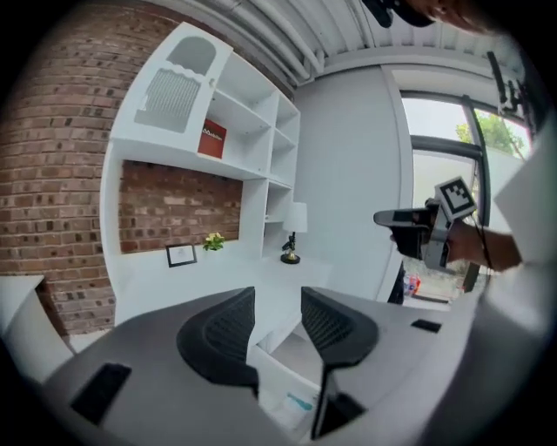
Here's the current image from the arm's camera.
**Question:** Let me know the depth of point (271, 228).
**Answer:** I'd say 108.5 centimetres.

**Question:** Let me know the depth of point (218, 162).
**Answer:** I'd say 50.0 centimetres.

**Question:** Let me know the depth of point (284, 153).
**Answer:** I'd say 98.8 centimetres.

**Question:** Let me know the depth of point (188, 182).
**Answer:** I'd say 66.0 centimetres.

